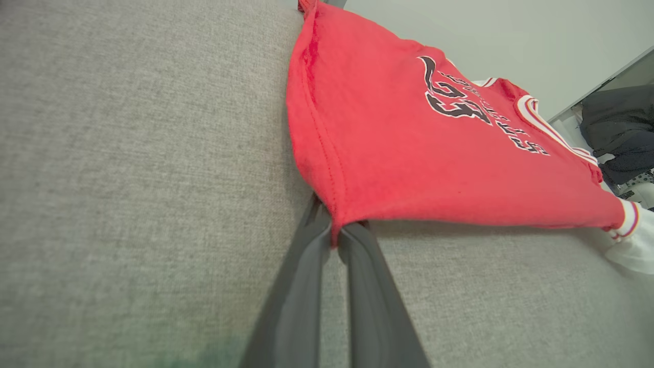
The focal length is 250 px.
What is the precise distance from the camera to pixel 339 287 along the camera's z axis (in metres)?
0.102

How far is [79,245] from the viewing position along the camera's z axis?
0.242ft

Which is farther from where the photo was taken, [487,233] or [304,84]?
[487,233]

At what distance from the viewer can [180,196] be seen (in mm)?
94

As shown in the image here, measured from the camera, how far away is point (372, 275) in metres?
0.065

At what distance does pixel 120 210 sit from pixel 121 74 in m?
0.069

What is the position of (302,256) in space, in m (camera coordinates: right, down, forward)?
(-0.006, 0.022, 0.068)

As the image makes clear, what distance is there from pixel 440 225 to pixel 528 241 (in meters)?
0.089

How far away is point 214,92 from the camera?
0.422ft

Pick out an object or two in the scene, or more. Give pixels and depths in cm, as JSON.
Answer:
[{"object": "garment", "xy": [409, 164], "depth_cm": 15.3}]

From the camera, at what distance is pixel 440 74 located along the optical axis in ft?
0.894

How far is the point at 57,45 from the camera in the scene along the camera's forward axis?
10.6 cm

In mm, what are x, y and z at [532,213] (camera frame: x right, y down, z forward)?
(146, 27, 172)

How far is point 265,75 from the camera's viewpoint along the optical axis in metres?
0.154

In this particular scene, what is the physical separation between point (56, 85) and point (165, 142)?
0.050 metres

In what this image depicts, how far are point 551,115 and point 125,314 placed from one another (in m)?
1.255

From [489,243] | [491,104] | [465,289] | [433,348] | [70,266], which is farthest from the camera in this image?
[491,104]
